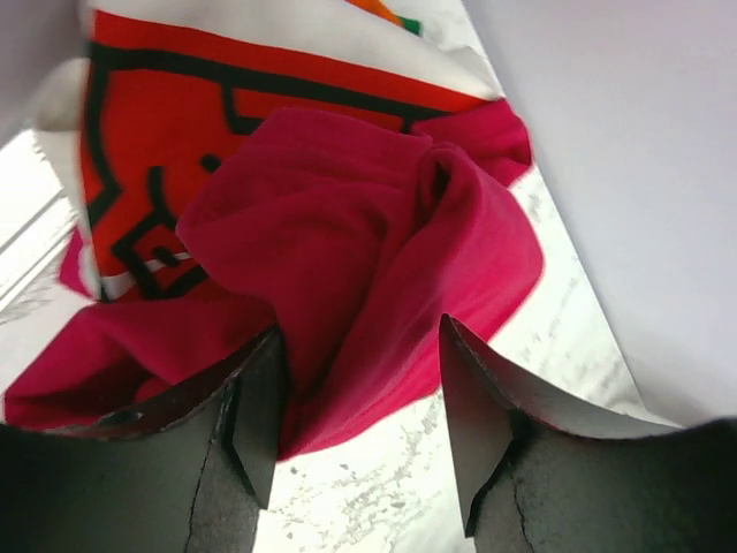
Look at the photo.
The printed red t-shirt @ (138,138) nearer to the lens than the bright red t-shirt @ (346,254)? No.
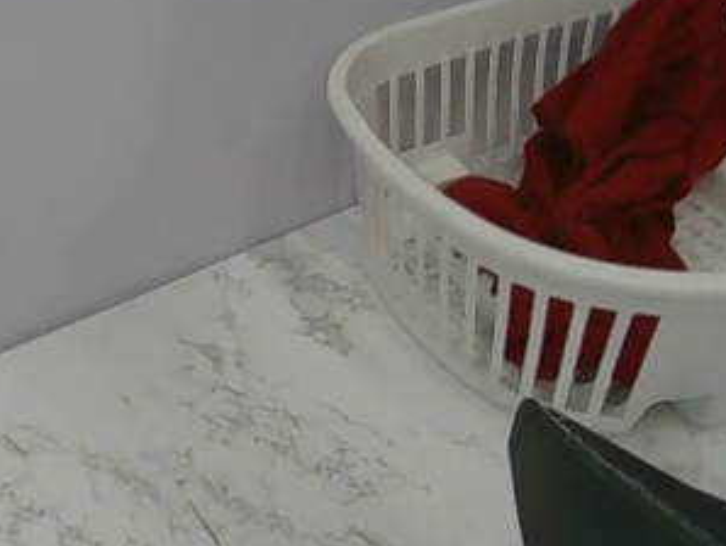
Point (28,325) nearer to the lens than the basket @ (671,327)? No.
